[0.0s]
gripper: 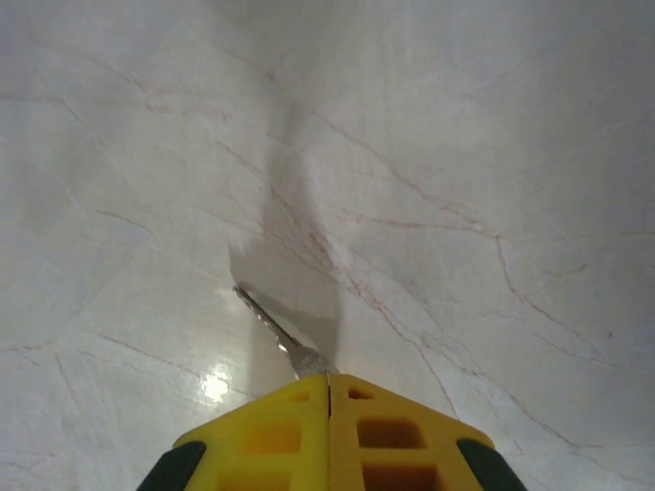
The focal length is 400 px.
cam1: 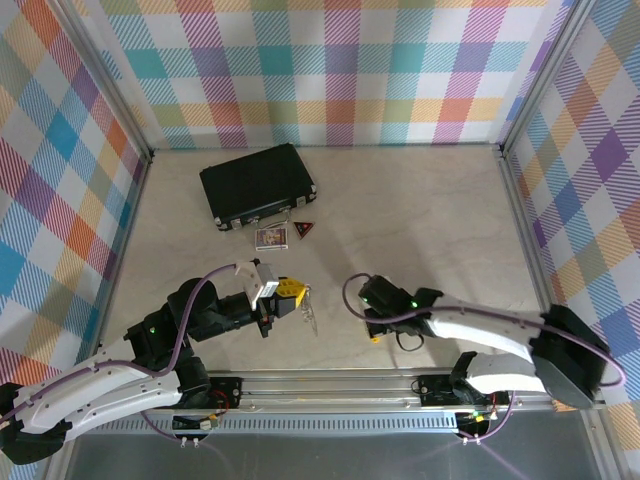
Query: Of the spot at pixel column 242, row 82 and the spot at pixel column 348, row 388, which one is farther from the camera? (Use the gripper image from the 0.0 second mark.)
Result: spot at pixel column 242, row 82
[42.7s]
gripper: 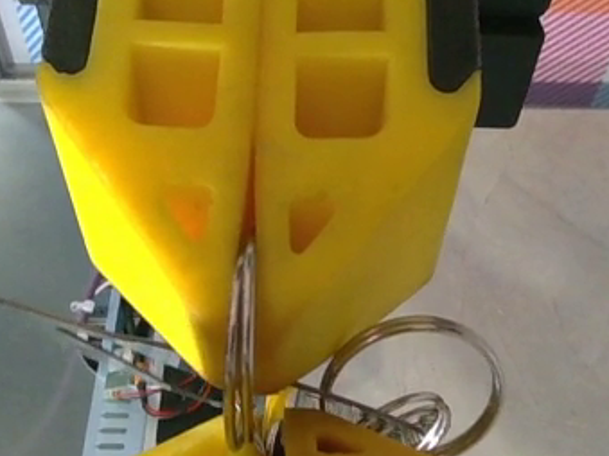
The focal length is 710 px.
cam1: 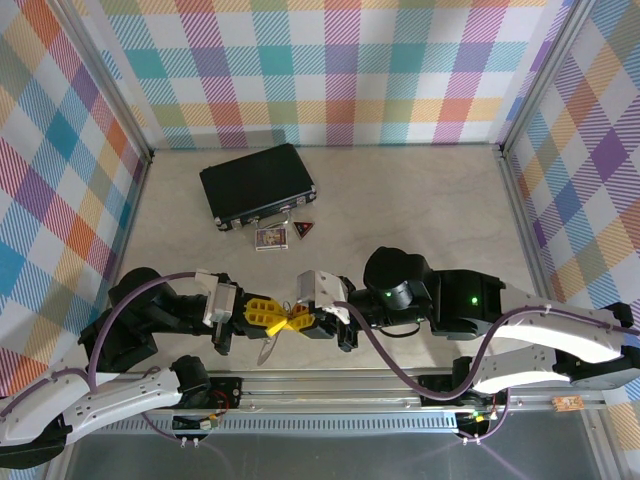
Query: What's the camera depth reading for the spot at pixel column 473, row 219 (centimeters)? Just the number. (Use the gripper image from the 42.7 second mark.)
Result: 61.8
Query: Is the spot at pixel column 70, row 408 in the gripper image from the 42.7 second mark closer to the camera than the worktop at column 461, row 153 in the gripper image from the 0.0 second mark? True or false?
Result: false
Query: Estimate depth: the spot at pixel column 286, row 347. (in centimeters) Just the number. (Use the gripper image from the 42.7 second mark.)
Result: 7.3
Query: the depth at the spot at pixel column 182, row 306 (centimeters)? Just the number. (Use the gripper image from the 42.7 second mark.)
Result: 7.2
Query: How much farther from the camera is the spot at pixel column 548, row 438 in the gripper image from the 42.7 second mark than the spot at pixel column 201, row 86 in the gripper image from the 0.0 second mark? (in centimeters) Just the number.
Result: 38.2
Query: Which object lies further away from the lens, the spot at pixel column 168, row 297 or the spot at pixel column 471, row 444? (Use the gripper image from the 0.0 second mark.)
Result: spot at pixel column 168, row 297
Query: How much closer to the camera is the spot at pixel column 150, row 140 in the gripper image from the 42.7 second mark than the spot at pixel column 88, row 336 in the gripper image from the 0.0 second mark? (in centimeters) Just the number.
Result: 5.2
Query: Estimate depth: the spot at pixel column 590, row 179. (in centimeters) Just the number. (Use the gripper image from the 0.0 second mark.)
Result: 10.5
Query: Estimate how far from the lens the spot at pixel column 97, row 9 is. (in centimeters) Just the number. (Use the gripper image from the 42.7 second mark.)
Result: 8.0
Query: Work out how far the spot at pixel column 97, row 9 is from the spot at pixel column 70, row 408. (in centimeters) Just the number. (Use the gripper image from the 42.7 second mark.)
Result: 45.8
